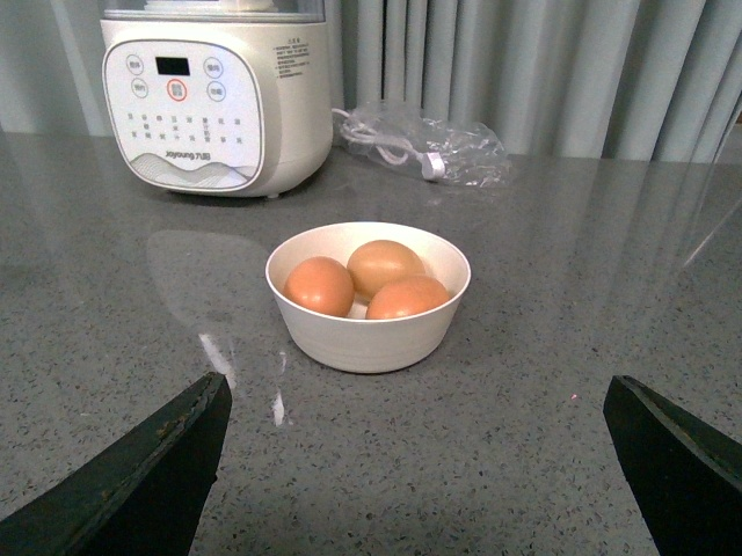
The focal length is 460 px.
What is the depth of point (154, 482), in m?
0.072
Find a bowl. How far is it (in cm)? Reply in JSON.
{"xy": [351, 344], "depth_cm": 23.6}
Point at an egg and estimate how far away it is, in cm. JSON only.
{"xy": [318, 284], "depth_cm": 26.5}
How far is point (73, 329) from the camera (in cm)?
29.0
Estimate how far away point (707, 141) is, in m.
0.650
